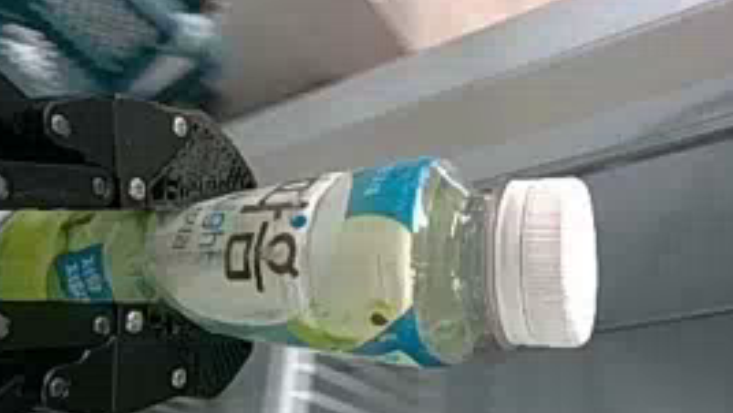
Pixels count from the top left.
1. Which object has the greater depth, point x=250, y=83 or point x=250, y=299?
point x=250, y=83
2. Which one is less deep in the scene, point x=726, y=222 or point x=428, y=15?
point x=726, y=222
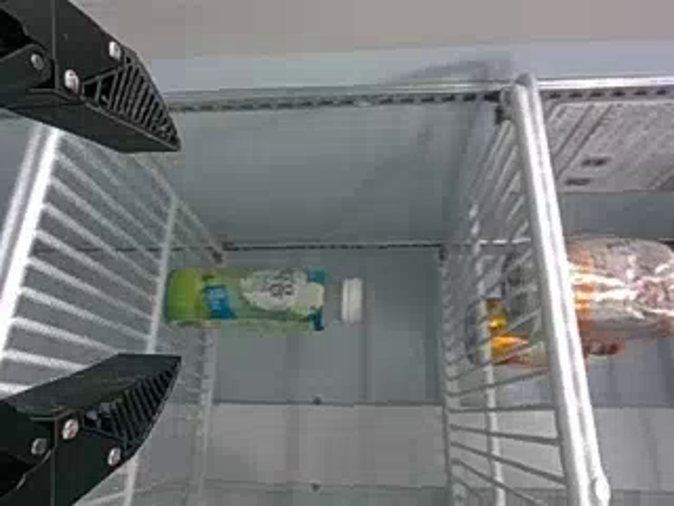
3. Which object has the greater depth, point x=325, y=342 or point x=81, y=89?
point x=325, y=342
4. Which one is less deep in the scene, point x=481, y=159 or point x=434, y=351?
point x=481, y=159
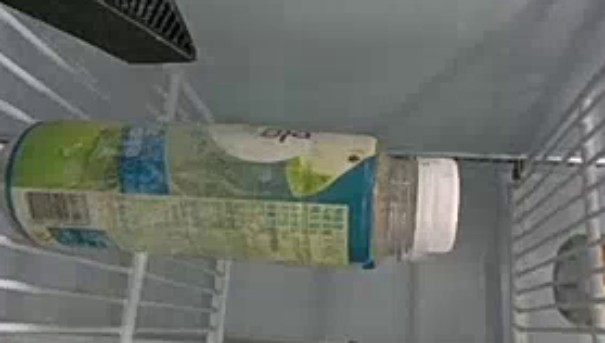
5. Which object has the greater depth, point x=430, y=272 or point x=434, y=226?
point x=430, y=272
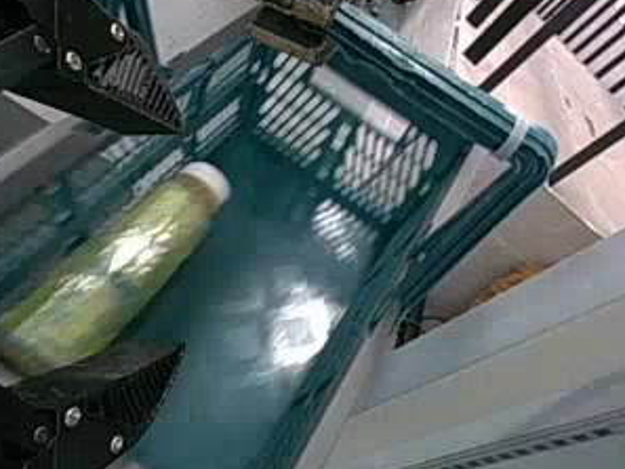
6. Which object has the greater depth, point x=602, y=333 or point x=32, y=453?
point x=602, y=333
